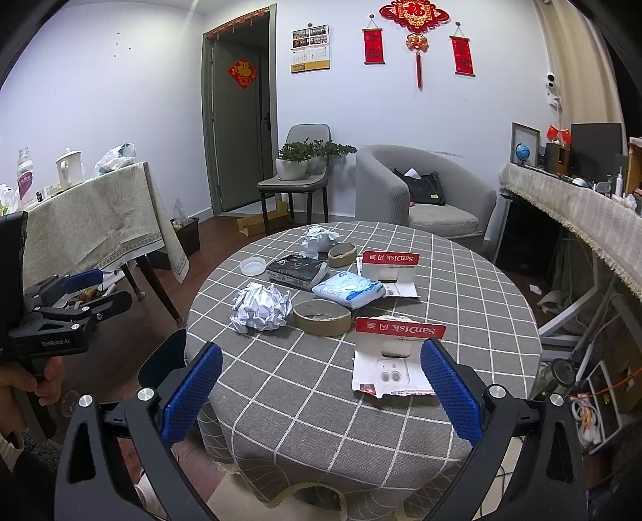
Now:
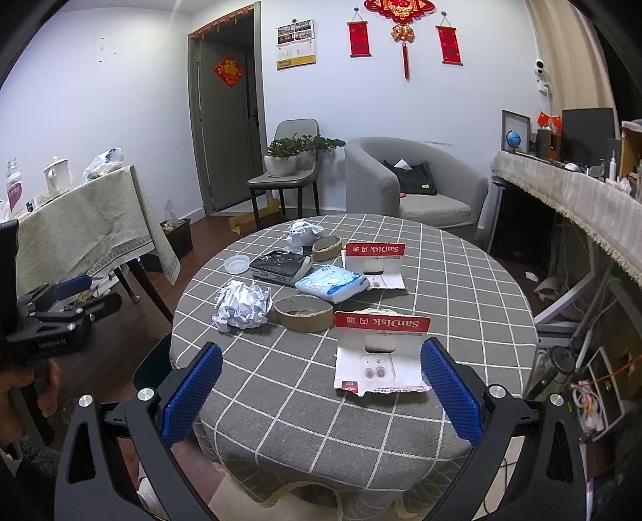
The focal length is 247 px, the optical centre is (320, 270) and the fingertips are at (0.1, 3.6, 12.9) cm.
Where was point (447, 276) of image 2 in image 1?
[457, 287]
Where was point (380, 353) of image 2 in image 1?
[395, 358]
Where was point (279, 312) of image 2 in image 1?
[298, 316]
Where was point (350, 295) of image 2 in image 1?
[367, 301]
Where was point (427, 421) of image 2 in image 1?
[439, 423]
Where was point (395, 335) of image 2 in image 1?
[411, 341]
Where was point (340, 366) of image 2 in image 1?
[357, 369]
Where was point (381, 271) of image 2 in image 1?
[395, 279]
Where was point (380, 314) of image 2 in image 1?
[398, 321]
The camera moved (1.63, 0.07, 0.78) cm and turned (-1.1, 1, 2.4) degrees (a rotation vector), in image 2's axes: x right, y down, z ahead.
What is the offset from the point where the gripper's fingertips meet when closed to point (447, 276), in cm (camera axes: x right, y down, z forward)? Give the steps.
Match in image 1: (457, 287)
Lens distortion: too large to triangulate
Estimated depth ≈ 31.3 cm
Right of the camera ≈ 17.8 cm
Down from the camera ≈ 0.9 cm
From the fingertips = (right, down, depth) - fingertips = (17.8, 0.9, 31.3) - (0.1, 3.6, 12.9) = (17.7, -2.7, 18.4) cm
Would the fingertips close on that exact spot? no
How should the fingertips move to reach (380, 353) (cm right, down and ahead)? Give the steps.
Match in image 1: (395, 358)
Lens distortion: too large to triangulate
Estimated depth ≈ 20.4 cm
Right of the camera ≈ 5.3 cm
Down from the camera ≈ 7.3 cm
From the fingertips = (right, down, depth) - fingertips = (5.3, 7.3, 20.4) - (0.1, 3.6, 12.9) = (5.2, 3.7, 7.5) cm
Would the fingertips close on that exact spot? no
